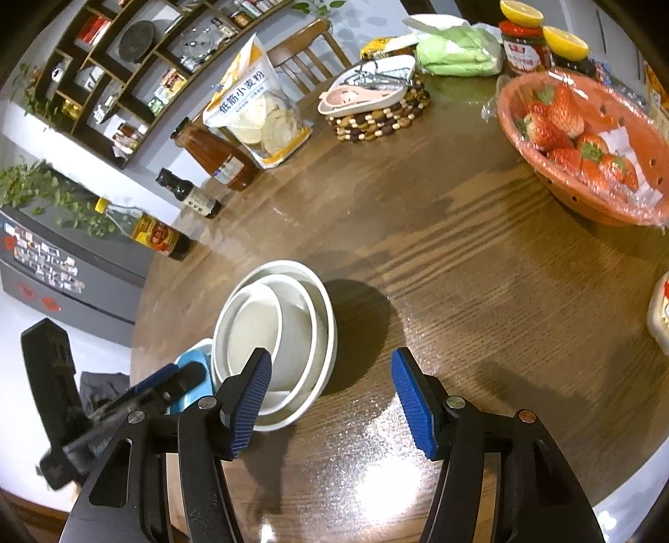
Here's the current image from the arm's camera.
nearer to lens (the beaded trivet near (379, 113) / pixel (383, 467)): Pixel (383, 467).
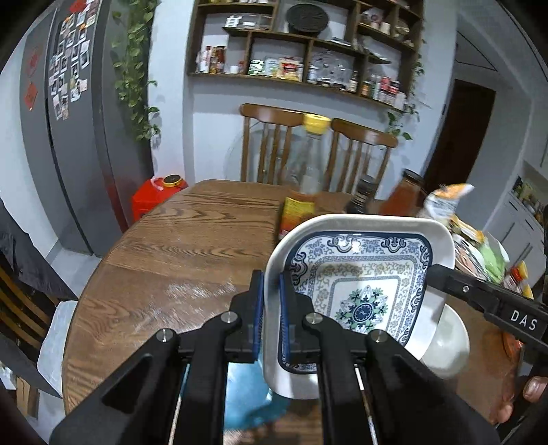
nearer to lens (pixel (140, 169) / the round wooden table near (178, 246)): The round wooden table near (178, 246).
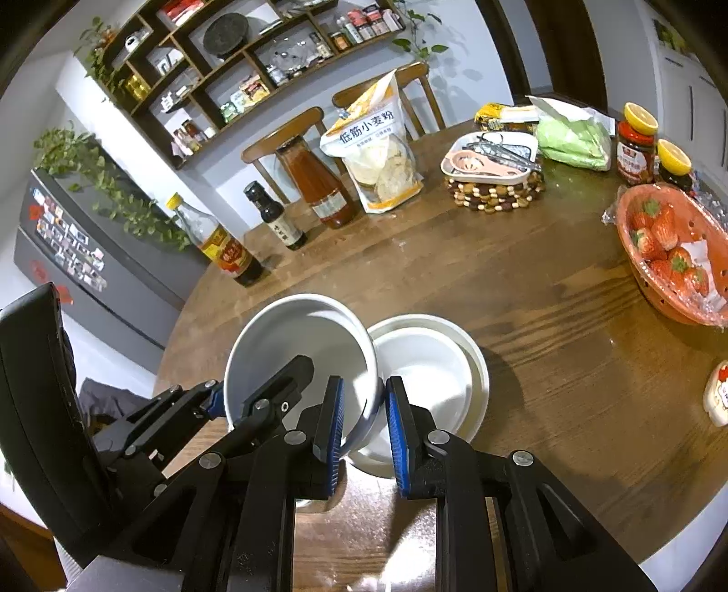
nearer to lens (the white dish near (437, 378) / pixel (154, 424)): Pixel (154, 424).
